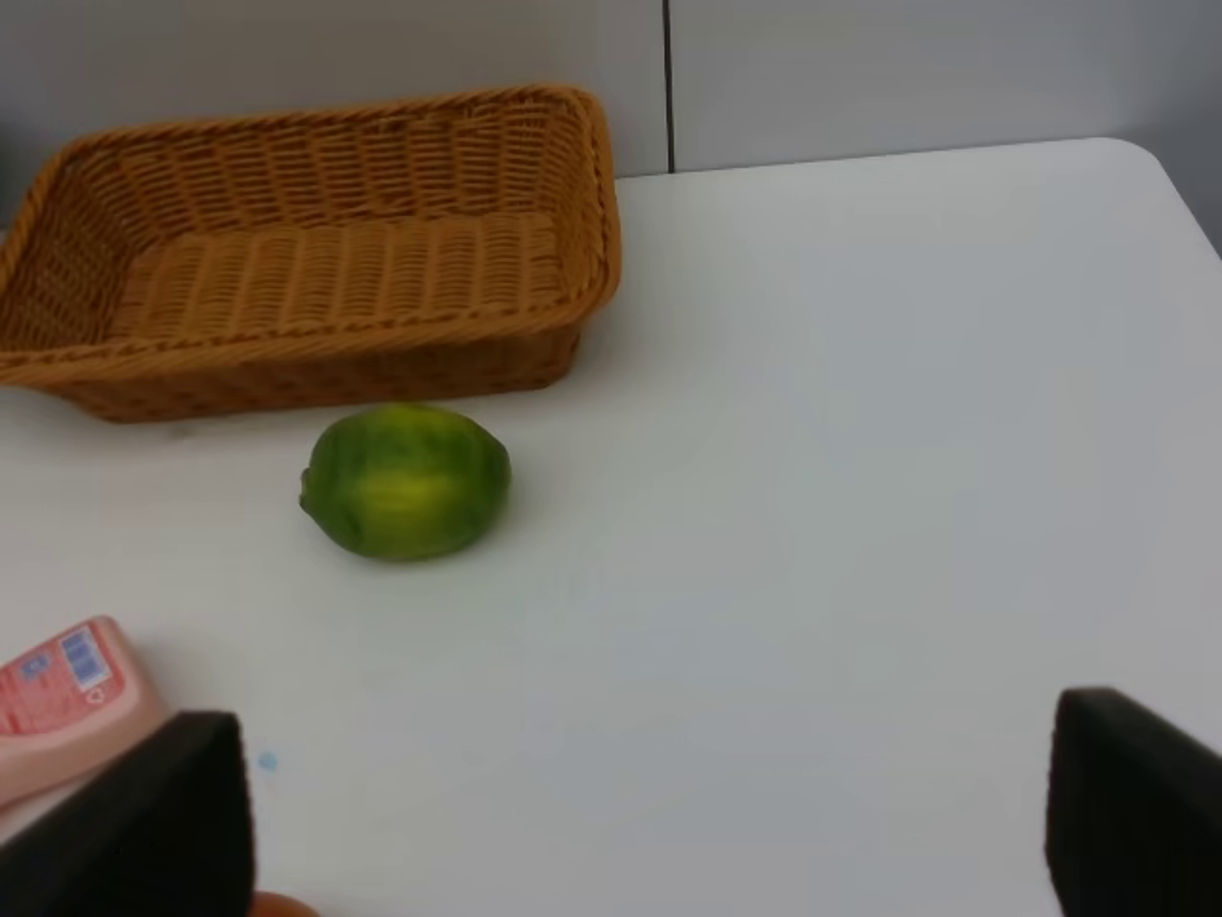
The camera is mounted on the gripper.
Question: In this image, is the green fruit narrower than 0.03 metres?
[a] No [b] Yes
Answer: [a] No

Question: From this vantage point, how far off is the green fruit?
[a] 2.148 metres [b] 0.453 metres [c] 4.675 metres [d] 0.987 metres
Answer: [b] 0.453 metres

